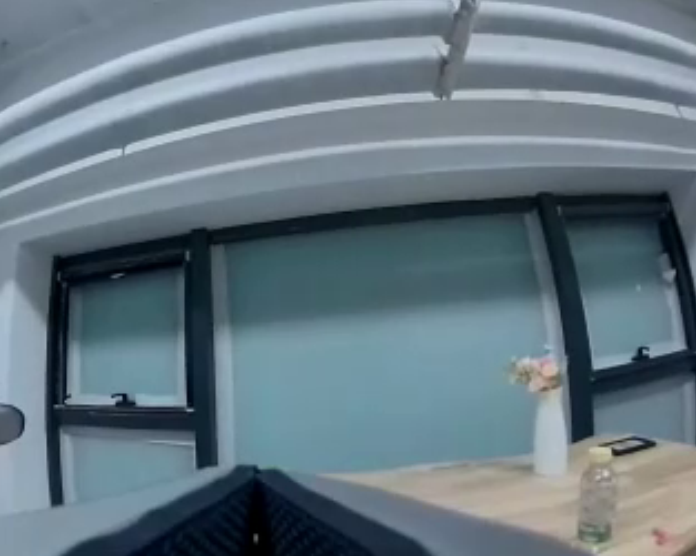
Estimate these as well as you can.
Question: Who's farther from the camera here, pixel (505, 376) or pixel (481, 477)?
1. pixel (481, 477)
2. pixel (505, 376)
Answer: 2

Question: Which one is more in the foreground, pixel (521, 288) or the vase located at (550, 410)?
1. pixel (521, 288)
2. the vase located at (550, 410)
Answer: 2

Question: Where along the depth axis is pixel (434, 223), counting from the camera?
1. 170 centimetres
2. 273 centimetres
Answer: 1

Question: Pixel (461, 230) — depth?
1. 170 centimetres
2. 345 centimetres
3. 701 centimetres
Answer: 1

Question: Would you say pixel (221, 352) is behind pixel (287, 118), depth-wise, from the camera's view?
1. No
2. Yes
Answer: 2

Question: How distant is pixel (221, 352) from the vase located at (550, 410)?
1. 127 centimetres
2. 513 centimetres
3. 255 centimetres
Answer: 1

